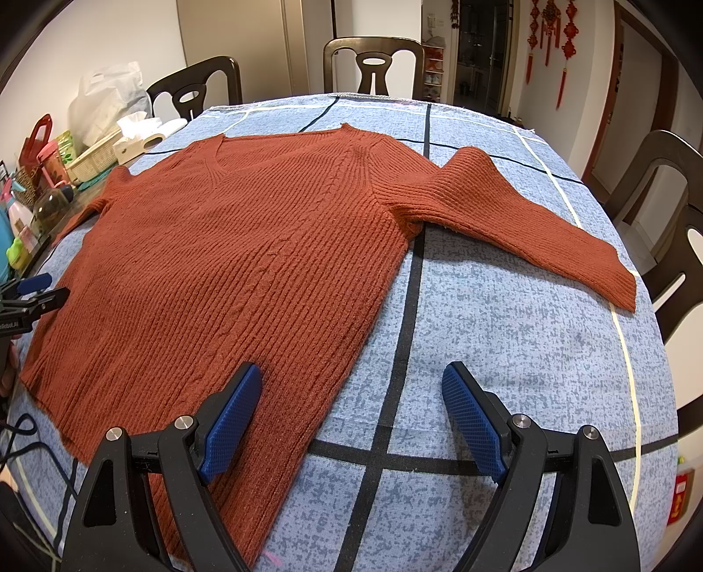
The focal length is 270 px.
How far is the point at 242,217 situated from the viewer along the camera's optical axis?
7.22 inches

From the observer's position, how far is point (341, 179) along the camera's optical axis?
0.205 metres

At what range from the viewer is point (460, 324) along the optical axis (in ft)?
0.422

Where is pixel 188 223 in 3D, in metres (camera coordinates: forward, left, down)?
(0.186, 0.130, -0.058)

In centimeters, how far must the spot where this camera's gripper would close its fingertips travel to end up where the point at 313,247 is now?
7.2

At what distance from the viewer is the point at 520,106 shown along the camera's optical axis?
2122 millimetres

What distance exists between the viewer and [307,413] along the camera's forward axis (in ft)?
0.337

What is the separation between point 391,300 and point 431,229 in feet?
0.217

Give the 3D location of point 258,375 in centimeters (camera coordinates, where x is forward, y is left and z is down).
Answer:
(10.6, 3.8, 3.4)

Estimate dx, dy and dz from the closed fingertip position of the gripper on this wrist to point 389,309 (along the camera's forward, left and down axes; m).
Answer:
(0.008, -0.020, -0.029)

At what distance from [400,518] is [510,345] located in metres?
0.097

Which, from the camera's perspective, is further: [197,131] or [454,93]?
[454,93]

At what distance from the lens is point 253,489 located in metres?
0.081

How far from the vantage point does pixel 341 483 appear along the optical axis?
0.291ft

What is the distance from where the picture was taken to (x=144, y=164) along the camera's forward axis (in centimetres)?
32.1

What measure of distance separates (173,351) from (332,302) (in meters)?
0.088

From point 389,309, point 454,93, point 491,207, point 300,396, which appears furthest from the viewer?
point 454,93

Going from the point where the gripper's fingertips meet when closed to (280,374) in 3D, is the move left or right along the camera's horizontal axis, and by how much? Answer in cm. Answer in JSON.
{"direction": "left", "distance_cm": 3.1}

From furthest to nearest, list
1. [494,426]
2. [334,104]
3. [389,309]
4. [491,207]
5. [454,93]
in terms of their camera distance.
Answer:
1. [454,93]
2. [334,104]
3. [491,207]
4. [389,309]
5. [494,426]

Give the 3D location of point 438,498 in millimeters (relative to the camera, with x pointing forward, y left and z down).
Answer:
(81, -36, 80)

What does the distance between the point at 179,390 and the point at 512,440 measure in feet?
0.452

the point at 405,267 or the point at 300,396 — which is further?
the point at 405,267

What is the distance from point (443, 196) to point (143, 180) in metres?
0.360

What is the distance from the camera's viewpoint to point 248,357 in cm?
11.6

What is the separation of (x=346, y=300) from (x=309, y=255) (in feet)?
0.119

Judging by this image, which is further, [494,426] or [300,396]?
[300,396]

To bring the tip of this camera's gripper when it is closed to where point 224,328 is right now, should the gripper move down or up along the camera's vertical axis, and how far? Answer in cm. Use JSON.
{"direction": "up", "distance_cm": 2.0}
